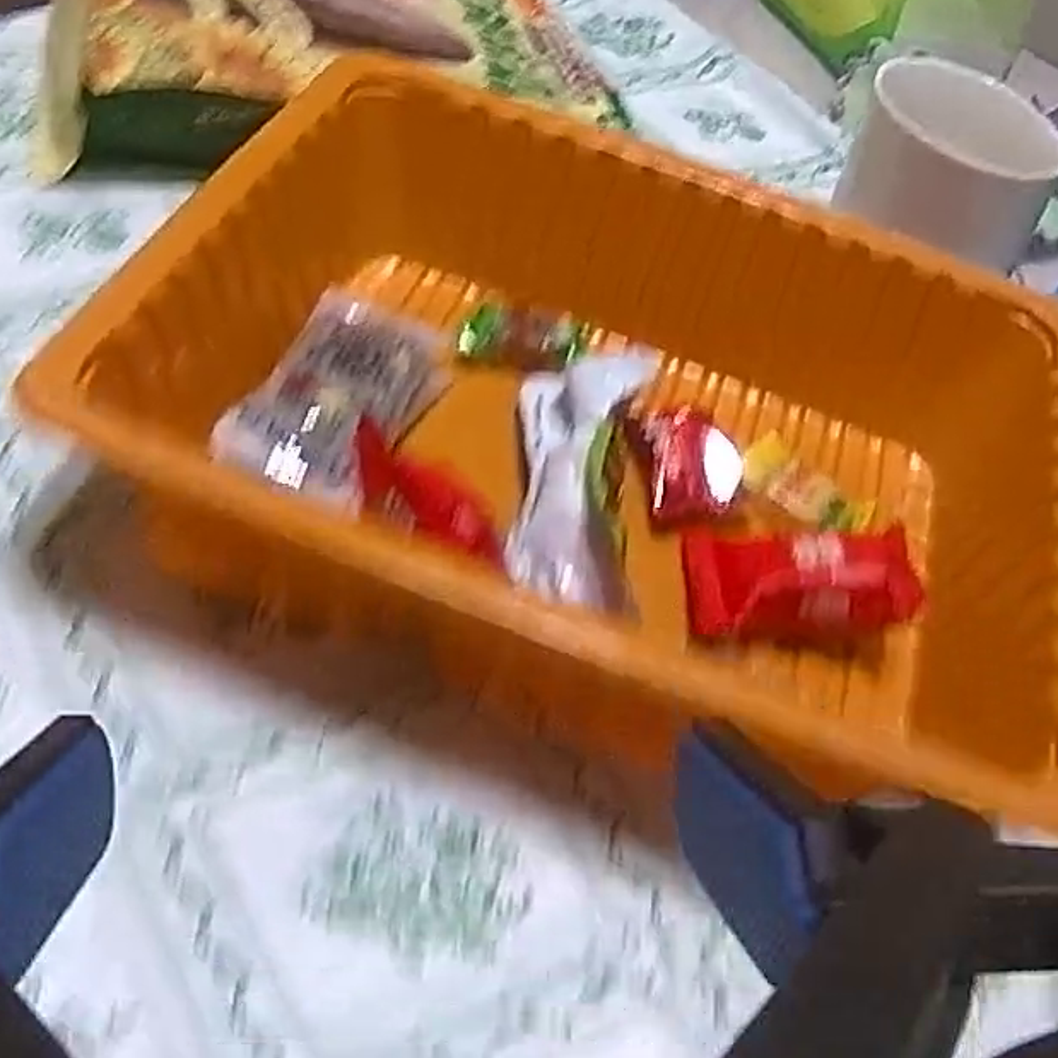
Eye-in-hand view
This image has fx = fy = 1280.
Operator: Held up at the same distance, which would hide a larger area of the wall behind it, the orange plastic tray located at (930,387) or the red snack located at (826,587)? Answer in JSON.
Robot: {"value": "the orange plastic tray"}
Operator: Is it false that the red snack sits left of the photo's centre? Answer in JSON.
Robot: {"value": "yes"}
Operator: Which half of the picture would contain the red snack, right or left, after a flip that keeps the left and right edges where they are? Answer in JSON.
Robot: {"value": "right"}
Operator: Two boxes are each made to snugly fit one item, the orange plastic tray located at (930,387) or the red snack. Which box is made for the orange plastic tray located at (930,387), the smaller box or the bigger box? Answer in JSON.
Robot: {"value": "the bigger box"}
